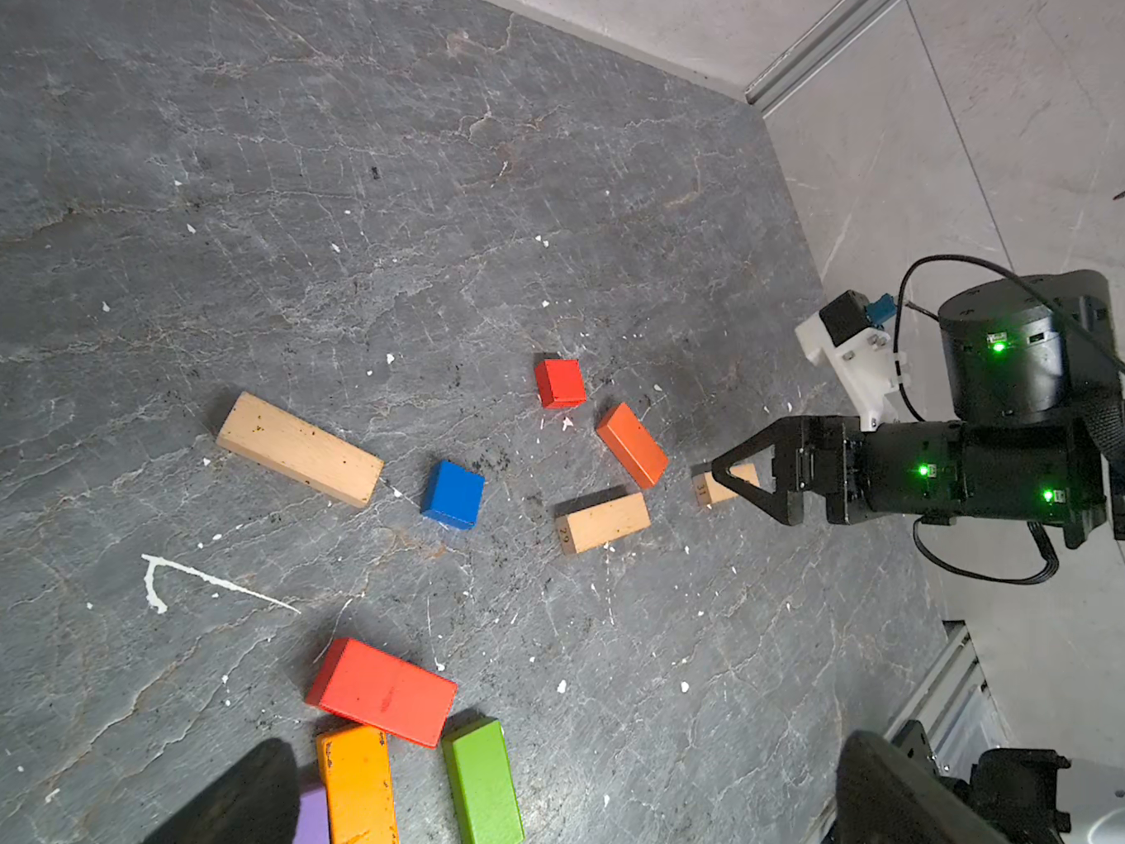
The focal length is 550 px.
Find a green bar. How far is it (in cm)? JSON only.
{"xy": [474, 746], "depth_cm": 29.6}
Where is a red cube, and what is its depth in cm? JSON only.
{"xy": [562, 388], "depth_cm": 39.4}
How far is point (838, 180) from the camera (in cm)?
75.1
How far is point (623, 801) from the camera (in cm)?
35.8
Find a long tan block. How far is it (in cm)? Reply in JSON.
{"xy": [265, 433], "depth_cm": 27.3}
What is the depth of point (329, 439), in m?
0.291
